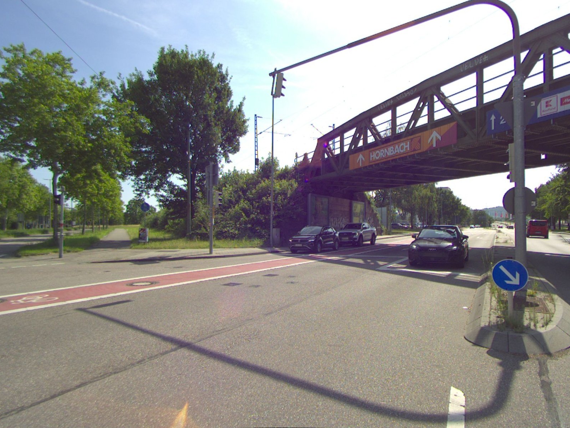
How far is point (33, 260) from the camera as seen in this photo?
1466 centimetres

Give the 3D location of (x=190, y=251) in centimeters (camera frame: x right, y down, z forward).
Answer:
(-463, 178, 1716)

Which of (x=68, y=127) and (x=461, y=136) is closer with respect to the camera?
(x=461, y=136)

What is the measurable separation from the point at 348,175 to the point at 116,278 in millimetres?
23622

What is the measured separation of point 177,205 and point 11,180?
47247mm

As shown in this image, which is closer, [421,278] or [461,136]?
[421,278]

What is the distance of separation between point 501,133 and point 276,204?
1581cm

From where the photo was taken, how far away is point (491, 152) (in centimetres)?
2083

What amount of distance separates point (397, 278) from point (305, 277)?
7.78 ft

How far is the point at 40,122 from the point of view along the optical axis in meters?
20.2

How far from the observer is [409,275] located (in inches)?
377

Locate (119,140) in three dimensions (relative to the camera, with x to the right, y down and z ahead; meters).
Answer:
(-10.74, -4.57, 22.85)

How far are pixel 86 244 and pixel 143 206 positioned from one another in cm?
445

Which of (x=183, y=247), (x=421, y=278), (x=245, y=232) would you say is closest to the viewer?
(x=421, y=278)

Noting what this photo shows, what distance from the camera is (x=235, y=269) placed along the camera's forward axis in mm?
11415

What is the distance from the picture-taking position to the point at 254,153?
4268cm

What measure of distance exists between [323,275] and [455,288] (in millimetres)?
3342

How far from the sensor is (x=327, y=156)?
29.3m

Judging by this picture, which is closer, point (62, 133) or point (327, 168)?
point (62, 133)

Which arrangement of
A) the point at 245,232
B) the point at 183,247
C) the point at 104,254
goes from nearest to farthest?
1. the point at 104,254
2. the point at 183,247
3. the point at 245,232

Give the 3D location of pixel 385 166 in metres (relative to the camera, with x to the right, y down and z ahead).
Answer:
(7.19, -3.21, 24.99)

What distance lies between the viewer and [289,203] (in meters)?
26.9

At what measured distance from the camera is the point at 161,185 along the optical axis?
99.6 ft
